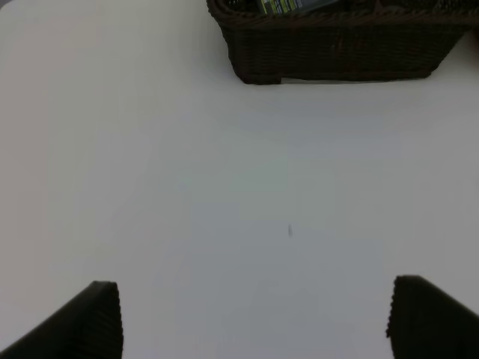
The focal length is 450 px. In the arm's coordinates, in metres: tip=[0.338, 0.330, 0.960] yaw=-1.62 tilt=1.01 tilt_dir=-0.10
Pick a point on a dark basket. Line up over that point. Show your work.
Dark basket: pixel (337, 48)
Where the gripper would land: below the image
Error right in the image ≈ 0.115 m
Error up in the image ≈ 0.348 m
Image right, in the arm's axes = (cos(yaw), sin(yaw)) = (cos(-1.62), sin(-1.62)) = (-0.049, -0.999)
Image up, in the arm's axes = (-sin(yaw), cos(yaw)) = (0.999, -0.049)
Move = error right × image right + error up × image up = 0.115 × (-0.049, -0.999) + 0.348 × (0.999, -0.049) = (0.342, -0.132) m
Goal = tip + move = (0.338, 0.330) + (0.342, -0.132) = (0.680, 0.198) m
Length of the move = √(0.342² + (-0.132)²) = 0.367 m
Lined up to begin with (within 0.02 m)? 0.367 ≥ 0.02, so no
